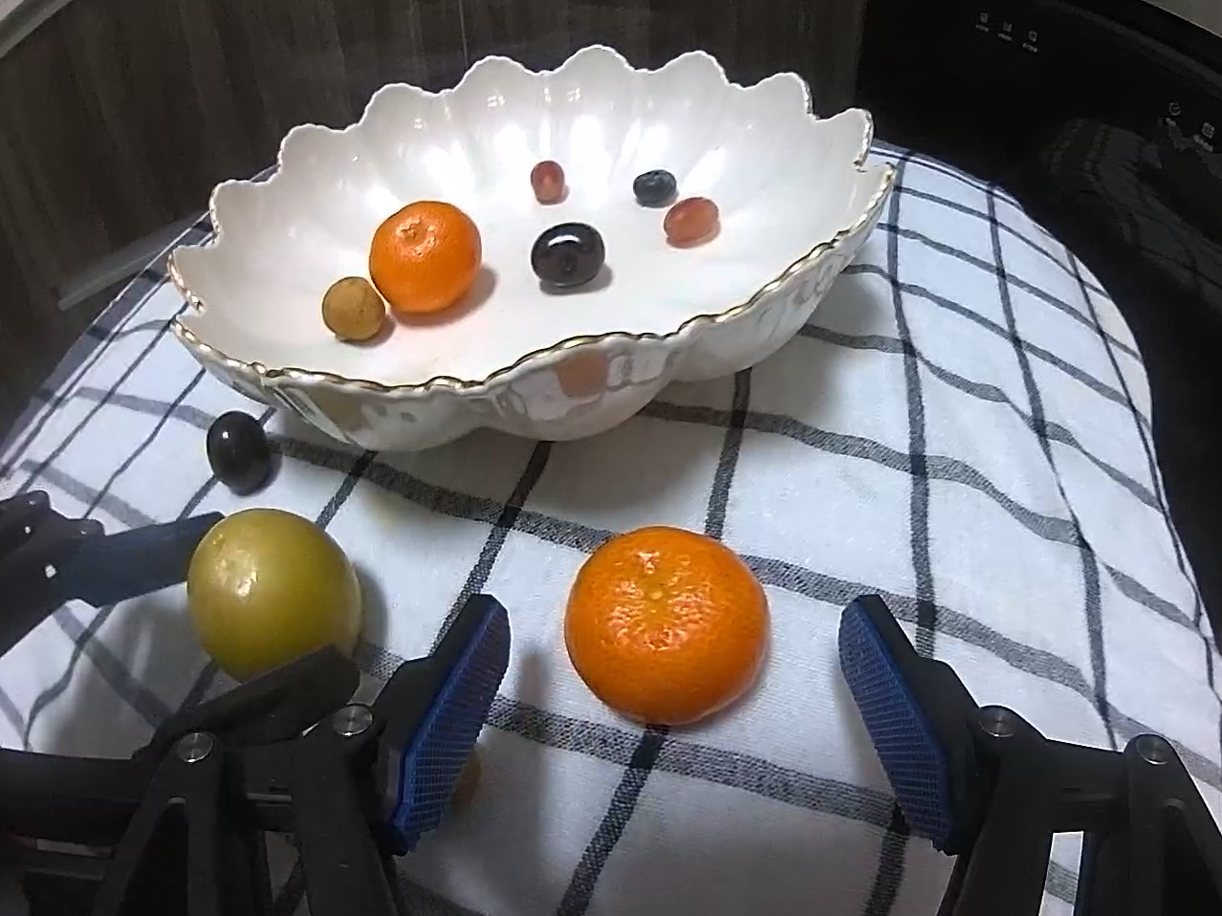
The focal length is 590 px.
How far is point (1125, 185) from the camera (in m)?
0.292
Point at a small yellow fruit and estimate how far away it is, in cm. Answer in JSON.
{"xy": [349, 307], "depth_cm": 19.4}
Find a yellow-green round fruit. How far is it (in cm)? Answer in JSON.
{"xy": [274, 592], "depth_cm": 10.7}
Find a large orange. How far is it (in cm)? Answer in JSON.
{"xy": [667, 626], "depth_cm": 11.2}
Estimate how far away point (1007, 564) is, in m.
0.148
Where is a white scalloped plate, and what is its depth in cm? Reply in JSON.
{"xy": [779, 212], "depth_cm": 23.6}
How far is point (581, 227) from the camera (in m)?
0.216
